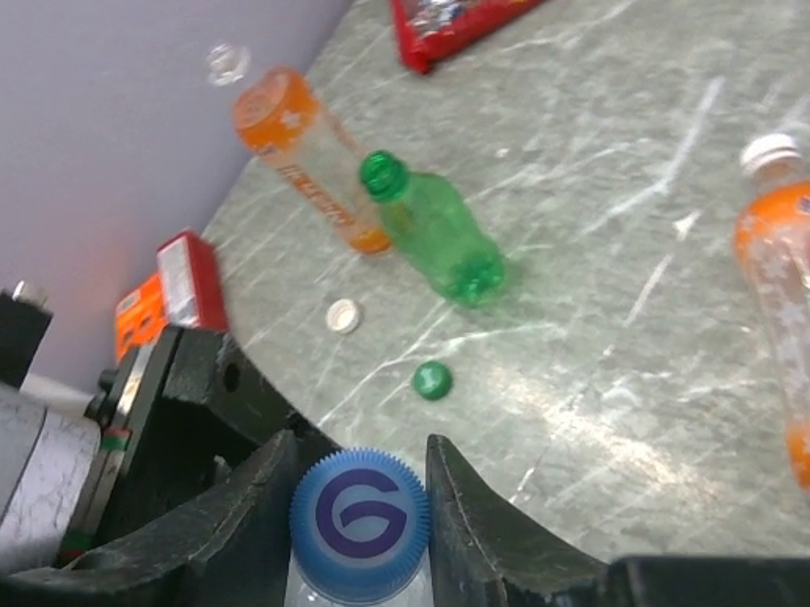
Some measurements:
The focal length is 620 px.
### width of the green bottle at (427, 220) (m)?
It measures about 0.056 metres.

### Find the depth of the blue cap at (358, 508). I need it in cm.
13.1 centimetres or so.

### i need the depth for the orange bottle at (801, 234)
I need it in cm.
Roughly 33.3 centimetres.

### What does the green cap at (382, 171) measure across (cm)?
I'd say 2.9 centimetres.

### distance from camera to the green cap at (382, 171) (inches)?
That's 15.3 inches.

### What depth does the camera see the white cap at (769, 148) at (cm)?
I'd estimate 37.5 centimetres.

